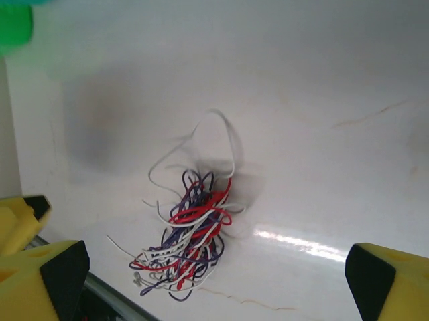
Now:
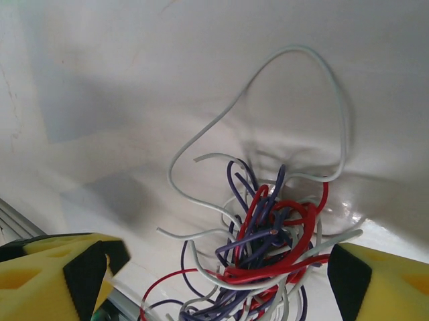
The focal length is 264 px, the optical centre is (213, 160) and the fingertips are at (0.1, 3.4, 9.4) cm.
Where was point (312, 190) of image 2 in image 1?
[225, 183]
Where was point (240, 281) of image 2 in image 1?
[181, 222]
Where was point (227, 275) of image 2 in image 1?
[175, 219]
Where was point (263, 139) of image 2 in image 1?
[202, 157]
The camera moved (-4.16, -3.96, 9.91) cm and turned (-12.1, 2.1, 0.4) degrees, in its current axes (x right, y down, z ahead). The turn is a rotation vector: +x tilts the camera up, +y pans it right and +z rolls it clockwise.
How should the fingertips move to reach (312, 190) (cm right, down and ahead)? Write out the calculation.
Same point in image 1: (225, 183)
Lens distortion: small
Without the rotation = (225, 183) rotated by (12.1, -2.1, -0.4) degrees = (215, 127)
Parallax in x = 215 - 312 = -97 px
Pixels from centre = 215 - 213 = 2 px
Depth = (focal length * move right - pixels from centre * move ahead) / parallax = (264 * (-4.16) - 2 * 9.91) / (-97) = (-1098.24 - 19.82) / (-97) = -1118.06 / (-97) = 11.5 cm
Right of the camera = (x - centre x) * depth / focal length = (312 - 213) * 11.5 / 264 = 4.3 cm
Down from the camera = (y - centre y) * depth / focal length = (190 - 160) * 11.5 / 264 = 1.3 cm
From the fingertips = (right, down, depth) - fingertips = (4.3, 1.3, 11.5) - (0.1, 3.4, 9.4) = (4.2, -2.1, 2.1) cm
Would closing now pinch that exact spot? no
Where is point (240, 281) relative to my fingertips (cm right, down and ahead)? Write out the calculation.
Same point in image 1: (181, 222)
Lens distortion: small
Without the rotation = (181, 222) rotated by (12.1, -2.1, -0.4) degrees = (172, 166)
Parallax in y = 166 - 281 = -115 px
Pixels from centre = 166 - 160 = 6 px
Depth = (focal length * move down - pixels from centre * move ahead) / parallax = (264 * (-3.96) - 6 * 9.91) / (-115) = (-1045.44 - 59.46) / (-115) = -1104.9 / (-115) = 9.6 cm
Right of the camera = (x - centre x) * depth / focal length = (240 - 213) * 9.6 / 264 = 1.0 cm
Down from the camera = (y - centre y) * depth / focal length = (281 - 160) * 9.6 / 264 = 4.4 cm
From the fingertips = (right, down, depth) - fingertips = (1.0, 4.4, 9.6) - (0.1, 3.4, 9.4) = (0.9, 1.0, 0.2) cm
Would closing now pinch that exact spot? maybe
